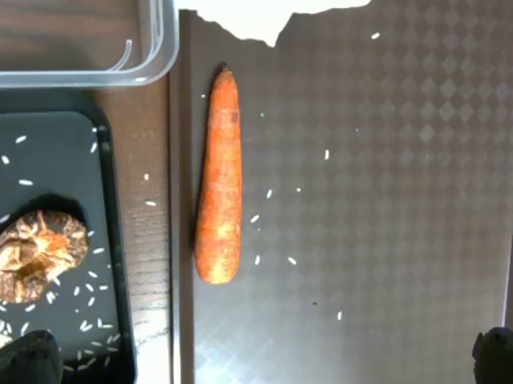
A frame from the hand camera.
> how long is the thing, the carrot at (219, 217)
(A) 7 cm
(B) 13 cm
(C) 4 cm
B
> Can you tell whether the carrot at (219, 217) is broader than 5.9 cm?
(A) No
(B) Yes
A
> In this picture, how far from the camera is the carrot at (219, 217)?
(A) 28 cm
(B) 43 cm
A
